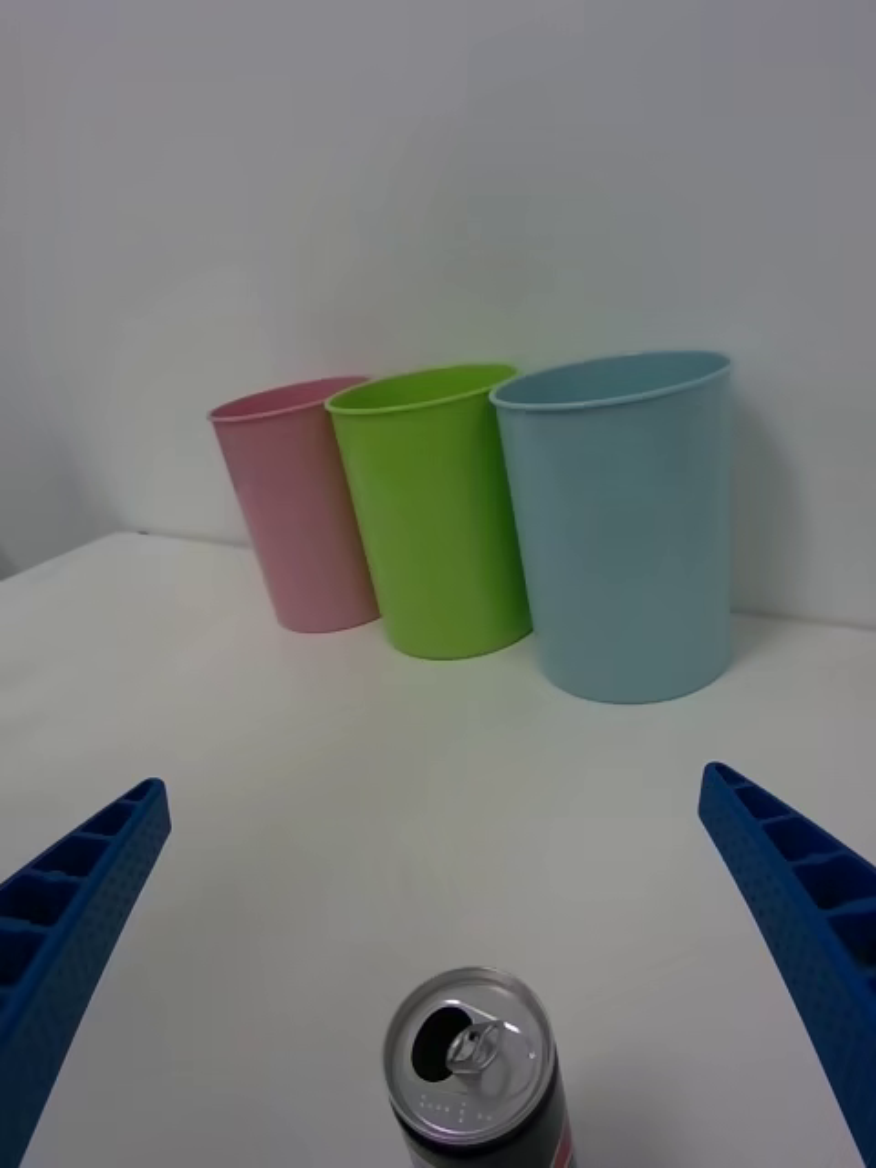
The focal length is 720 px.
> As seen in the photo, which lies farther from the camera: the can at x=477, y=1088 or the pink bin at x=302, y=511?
The pink bin, I'd say.
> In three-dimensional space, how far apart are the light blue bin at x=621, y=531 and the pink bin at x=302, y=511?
approx 31.2 cm
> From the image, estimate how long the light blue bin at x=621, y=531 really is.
About 26.6 cm, I think.
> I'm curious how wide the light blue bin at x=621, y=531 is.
About 14.5 cm, judging by the image.
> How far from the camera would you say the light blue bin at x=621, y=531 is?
It's roughly 46.3 cm from the lens.
